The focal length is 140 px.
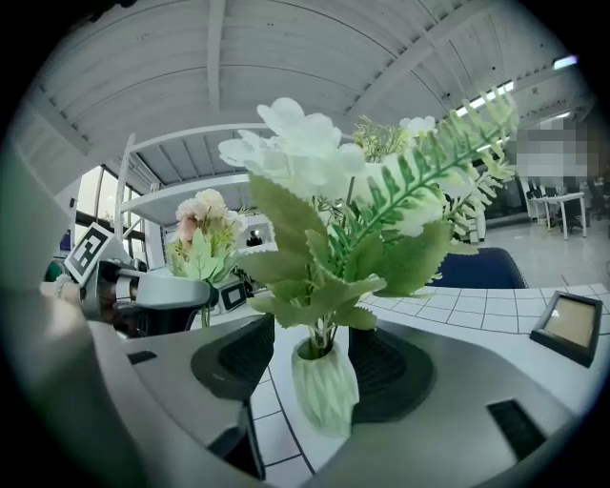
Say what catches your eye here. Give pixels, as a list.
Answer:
- pale green ribbed vase (324, 393)

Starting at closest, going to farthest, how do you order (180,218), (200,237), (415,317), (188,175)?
(200,237)
(180,218)
(415,317)
(188,175)

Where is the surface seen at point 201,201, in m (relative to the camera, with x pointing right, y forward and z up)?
(-0.147, 0.168, 0.059)

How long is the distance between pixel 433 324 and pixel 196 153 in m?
1.558

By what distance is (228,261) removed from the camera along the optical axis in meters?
0.176

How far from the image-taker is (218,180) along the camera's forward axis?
688 millimetres

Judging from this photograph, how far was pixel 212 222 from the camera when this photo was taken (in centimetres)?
17.7

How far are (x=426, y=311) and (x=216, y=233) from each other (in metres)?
0.440

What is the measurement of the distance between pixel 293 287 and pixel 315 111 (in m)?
2.545

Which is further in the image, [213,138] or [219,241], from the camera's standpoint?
[213,138]

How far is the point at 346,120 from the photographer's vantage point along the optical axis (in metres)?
1.894

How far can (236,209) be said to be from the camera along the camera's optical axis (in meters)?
1.218

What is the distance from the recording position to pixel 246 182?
756 mm

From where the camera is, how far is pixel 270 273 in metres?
0.081

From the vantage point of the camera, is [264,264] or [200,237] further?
[200,237]

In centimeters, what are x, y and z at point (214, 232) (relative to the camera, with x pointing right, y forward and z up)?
(-12.7, 17.6, 1.7)

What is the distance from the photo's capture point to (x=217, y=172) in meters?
1.195

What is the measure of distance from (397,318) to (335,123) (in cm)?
259.3
